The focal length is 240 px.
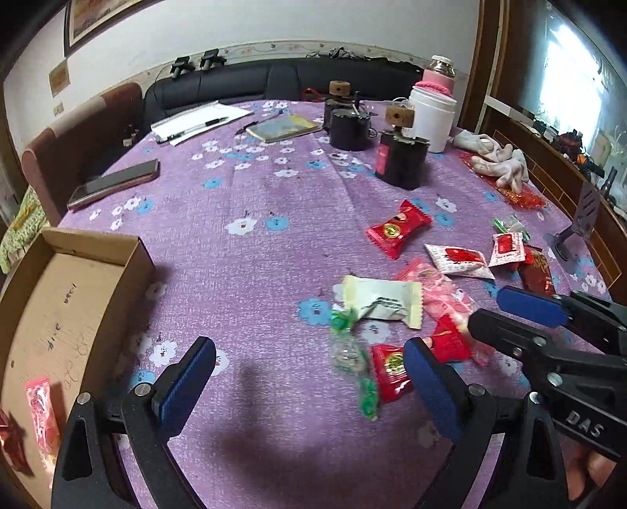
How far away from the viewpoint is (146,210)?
8.75 inches

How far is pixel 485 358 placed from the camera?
0.124m

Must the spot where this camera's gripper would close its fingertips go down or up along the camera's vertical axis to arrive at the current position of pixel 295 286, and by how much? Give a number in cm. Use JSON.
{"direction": "up", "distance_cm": 2.3}

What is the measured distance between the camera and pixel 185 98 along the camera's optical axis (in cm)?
98.0

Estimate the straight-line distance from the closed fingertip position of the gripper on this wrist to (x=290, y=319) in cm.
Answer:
2.8

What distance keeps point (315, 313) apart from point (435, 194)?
0.693 feet

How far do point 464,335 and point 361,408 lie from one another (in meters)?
0.084

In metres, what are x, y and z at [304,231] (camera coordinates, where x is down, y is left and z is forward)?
(-0.033, 0.004, 0.205)

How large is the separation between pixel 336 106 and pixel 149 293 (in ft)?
1.187

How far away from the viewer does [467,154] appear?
34.7cm

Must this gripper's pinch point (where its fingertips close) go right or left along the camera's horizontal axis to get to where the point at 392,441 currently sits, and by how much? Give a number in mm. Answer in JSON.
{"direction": "right", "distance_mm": 48}

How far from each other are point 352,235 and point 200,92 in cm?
139.7

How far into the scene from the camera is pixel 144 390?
6.3 centimetres

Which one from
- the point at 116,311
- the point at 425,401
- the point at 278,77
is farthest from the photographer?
the point at 278,77

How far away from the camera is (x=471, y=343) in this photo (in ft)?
0.429

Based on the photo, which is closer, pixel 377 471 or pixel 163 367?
pixel 377 471

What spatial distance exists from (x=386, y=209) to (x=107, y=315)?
255 mm

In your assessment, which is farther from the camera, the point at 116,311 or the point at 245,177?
the point at 245,177

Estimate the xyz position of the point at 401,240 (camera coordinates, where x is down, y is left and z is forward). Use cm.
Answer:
(-2.4, -7.5, 18.7)

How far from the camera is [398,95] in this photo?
1070 millimetres

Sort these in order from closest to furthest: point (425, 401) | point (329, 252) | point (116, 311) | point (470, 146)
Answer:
point (425, 401) < point (116, 311) < point (329, 252) < point (470, 146)

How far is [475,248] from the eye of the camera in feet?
0.674

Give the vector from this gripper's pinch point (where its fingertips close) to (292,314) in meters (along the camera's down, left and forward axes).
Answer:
(-0.005, 0.011, 0.027)

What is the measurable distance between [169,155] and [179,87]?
46.56 inches

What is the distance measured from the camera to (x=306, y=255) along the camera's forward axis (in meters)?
0.190

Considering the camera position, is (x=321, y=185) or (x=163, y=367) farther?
(x=321, y=185)

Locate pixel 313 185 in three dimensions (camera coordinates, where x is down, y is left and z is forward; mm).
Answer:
(-91, -4, 248)
